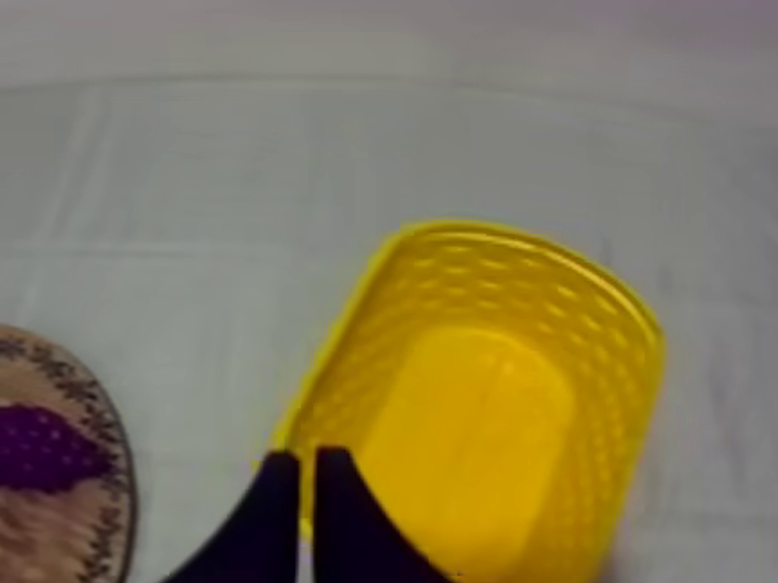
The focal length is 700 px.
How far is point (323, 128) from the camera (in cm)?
58.6
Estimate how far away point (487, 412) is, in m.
0.462
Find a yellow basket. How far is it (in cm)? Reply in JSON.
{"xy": [479, 389], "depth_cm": 46.9}
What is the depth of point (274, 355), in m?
0.499
